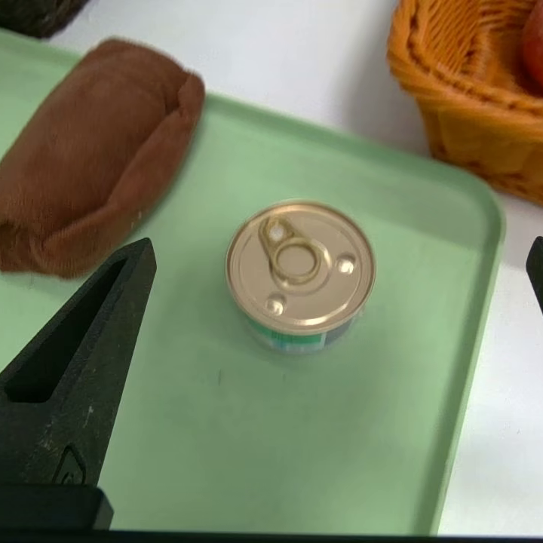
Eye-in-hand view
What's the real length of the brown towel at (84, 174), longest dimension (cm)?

Approximately 13.3 cm.

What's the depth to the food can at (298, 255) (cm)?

Approximately 22.1 cm.

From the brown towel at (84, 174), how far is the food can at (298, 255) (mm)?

Approximately 100 mm.

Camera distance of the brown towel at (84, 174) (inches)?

Approximately 8.3 in.

